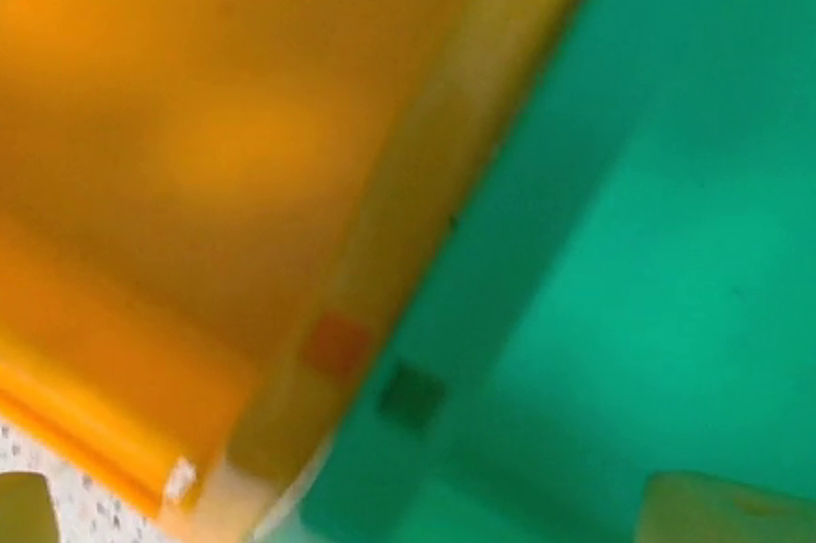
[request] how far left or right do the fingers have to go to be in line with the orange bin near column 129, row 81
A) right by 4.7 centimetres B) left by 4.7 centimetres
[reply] B) left by 4.7 centimetres
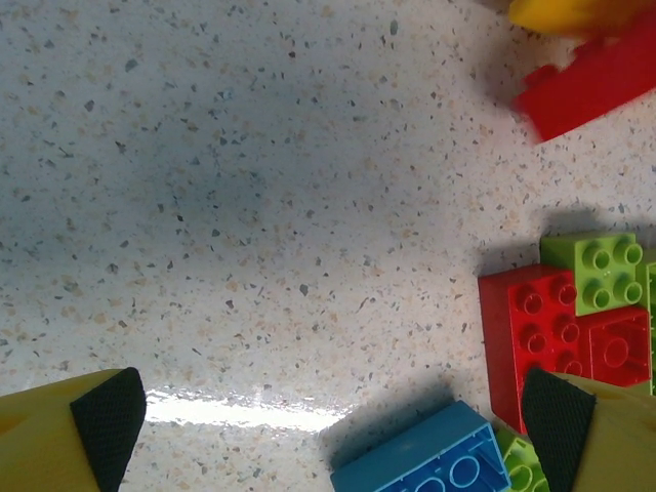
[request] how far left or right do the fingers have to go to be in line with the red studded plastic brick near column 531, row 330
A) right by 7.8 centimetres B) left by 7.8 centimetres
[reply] A) right by 7.8 centimetres
